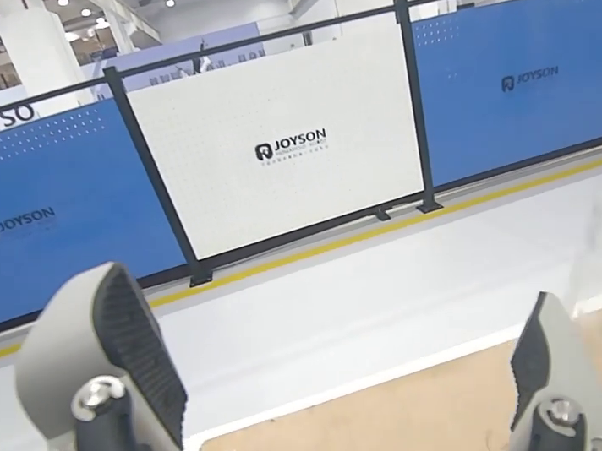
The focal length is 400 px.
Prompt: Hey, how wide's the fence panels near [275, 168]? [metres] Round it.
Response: 1.0 m

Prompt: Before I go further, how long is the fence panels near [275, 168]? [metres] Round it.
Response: 1.5 m

